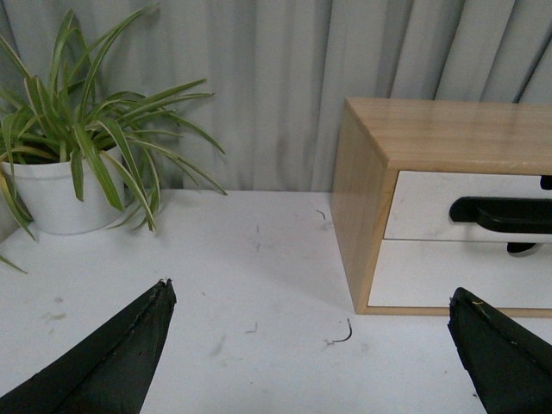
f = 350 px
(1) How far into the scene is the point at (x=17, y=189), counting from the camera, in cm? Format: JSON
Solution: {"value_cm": 49.8}
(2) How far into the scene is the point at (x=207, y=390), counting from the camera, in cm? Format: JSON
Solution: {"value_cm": 34.0}
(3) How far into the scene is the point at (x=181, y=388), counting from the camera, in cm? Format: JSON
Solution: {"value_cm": 34.0}
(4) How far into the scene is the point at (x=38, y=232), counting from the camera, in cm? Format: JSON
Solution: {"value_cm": 55.1}
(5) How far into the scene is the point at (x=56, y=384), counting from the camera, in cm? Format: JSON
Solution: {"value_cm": 6.2}
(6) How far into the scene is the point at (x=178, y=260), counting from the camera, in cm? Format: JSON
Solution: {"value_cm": 50.9}
